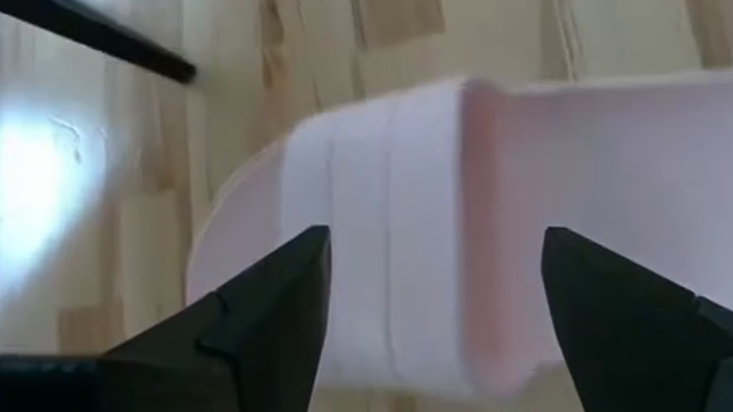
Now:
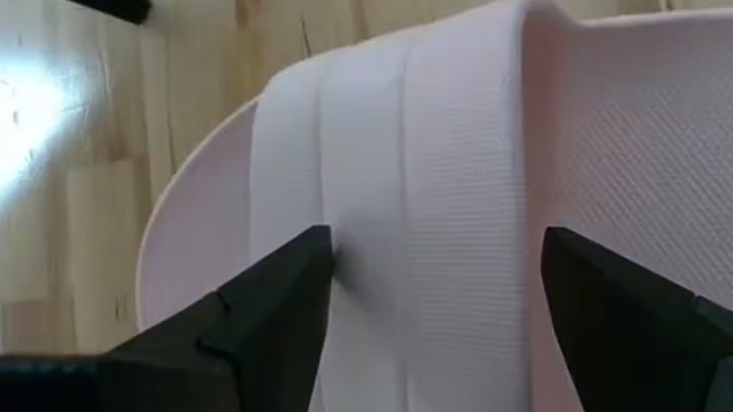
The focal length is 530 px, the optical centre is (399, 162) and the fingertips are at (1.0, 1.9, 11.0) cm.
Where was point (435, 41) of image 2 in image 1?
[412, 104]
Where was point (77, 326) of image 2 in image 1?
[124, 326]
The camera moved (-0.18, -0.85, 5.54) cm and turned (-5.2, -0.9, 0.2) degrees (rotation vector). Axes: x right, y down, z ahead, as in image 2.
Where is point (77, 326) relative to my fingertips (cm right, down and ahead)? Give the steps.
In image 1: (124, 326)
Lens distortion: small
Without the rotation = (124, 326) rotated by (5.2, 0.9, -0.2) degrees = (141, 274)
Disparity in x = 141 - 77 = 64 px
Pixels from centre = 141 - 399 = -258 px
Depth = (focal length · move right - pixels from centre · move ahead) / disparity = (530 · (-0.18) - (-258) · 5.54) / 64 = (-95.4 - (-1429.32)) / 64 = 1333.92 / 64 = 20.8 cm
Right of the camera ≈ -12.8 cm
Down from the camera ≈ 6.5 cm
From the fingertips = (right, down, depth) - fingertips = (-12.8, 6.5, 20.8) - (1.0, 1.9, 11.0) = (-13.8, 4.6, 9.8) cm
If I closed now, would that point be between the fingertips? no
